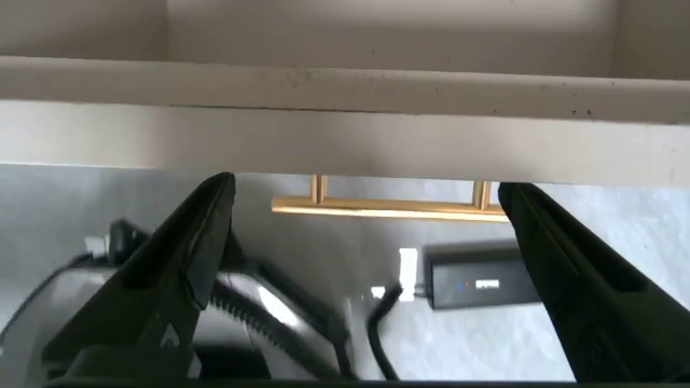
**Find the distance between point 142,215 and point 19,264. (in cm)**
My estimate is 17.4 cm.

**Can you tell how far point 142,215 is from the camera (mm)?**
About 426 mm.

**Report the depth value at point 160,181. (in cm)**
Its depth is about 42.1 cm.

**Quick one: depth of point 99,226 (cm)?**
Close to 42.9 cm.

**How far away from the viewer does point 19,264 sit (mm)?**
That's 442 mm.

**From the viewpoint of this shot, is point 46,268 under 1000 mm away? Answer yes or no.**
yes

